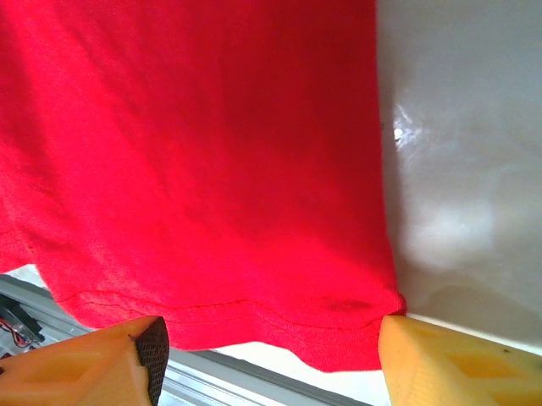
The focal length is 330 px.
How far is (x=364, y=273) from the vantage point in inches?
3.51

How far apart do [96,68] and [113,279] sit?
9.6 centimetres

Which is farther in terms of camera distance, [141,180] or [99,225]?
[99,225]

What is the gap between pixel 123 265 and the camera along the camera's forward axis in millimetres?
136

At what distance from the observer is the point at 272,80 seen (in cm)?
6.8

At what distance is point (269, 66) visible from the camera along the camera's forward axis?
0.067 m

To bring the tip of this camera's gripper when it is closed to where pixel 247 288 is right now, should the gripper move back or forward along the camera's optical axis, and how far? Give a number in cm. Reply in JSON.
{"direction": "forward", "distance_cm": 2.3}

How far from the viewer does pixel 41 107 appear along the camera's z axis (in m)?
0.107

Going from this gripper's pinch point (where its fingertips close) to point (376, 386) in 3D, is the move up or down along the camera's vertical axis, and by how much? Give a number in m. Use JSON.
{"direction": "down", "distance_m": 0.036}

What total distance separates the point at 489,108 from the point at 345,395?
137mm

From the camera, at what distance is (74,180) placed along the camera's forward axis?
0.397 feet

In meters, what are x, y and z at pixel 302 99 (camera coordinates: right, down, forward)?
(0.007, -0.022, 0.069)

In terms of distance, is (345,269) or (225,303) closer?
(345,269)

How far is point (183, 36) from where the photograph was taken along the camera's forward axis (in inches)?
2.78

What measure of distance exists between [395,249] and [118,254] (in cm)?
10.5

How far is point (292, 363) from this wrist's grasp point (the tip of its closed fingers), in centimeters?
6.7

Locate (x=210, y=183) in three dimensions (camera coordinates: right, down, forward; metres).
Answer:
(-0.017, -0.007, 0.093)

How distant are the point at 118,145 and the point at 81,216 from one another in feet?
0.157

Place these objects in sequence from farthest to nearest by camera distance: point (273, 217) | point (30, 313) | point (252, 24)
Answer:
point (30, 313), point (273, 217), point (252, 24)

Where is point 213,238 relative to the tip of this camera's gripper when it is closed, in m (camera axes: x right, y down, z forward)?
(-0.019, -0.025, 0.013)

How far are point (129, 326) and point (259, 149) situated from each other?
55mm

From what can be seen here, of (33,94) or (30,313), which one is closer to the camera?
(33,94)

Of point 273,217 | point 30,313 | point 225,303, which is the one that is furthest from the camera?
point 30,313

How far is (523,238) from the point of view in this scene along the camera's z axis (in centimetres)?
6.8

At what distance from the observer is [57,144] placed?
0.114m

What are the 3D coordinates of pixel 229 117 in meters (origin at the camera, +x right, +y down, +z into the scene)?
(-0.010, -0.021, 0.078)

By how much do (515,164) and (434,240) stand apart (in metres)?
0.025
